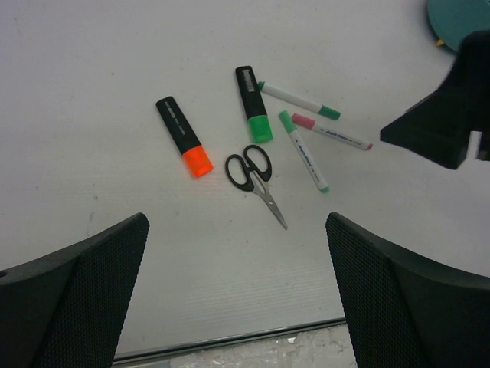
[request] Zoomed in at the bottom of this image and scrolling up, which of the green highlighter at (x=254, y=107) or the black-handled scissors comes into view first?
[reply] the black-handled scissors
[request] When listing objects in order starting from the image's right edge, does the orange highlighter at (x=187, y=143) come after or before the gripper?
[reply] after
